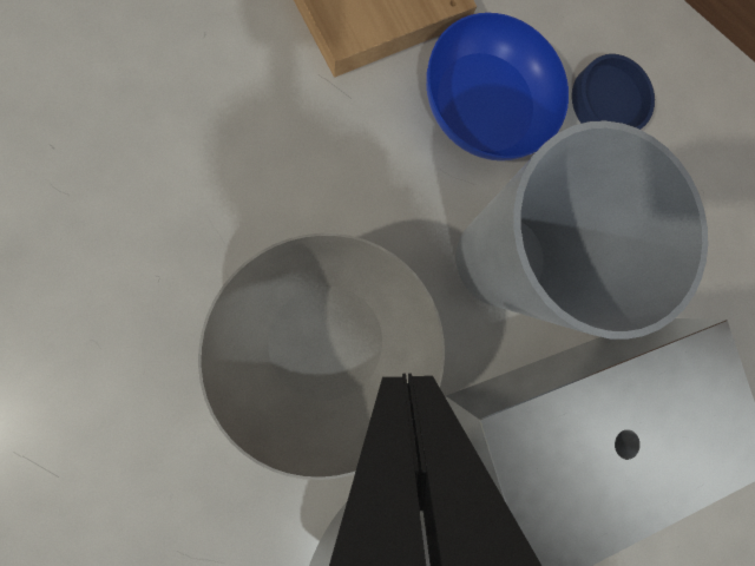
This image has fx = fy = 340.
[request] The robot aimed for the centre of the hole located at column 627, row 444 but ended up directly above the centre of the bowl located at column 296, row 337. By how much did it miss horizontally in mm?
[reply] 163
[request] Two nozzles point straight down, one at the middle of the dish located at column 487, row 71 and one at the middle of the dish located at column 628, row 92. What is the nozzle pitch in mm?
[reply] 95
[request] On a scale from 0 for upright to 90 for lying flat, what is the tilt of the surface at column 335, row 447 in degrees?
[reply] 17
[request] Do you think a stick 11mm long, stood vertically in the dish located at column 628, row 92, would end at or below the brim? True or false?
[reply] False
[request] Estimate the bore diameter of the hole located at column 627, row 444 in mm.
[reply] 15
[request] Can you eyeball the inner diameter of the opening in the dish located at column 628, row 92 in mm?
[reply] 52
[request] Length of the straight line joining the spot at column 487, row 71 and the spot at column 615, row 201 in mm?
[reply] 126
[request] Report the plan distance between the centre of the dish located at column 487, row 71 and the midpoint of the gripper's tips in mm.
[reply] 183
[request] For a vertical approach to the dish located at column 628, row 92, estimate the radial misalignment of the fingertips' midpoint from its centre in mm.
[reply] 248
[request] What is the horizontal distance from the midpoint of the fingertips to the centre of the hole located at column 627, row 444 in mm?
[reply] 139
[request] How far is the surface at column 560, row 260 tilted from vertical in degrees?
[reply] 9
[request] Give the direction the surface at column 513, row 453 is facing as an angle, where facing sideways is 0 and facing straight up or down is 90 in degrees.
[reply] 90
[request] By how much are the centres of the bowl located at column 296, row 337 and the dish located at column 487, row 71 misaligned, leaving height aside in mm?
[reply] 189
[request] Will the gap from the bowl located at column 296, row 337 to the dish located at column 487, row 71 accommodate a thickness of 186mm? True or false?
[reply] False
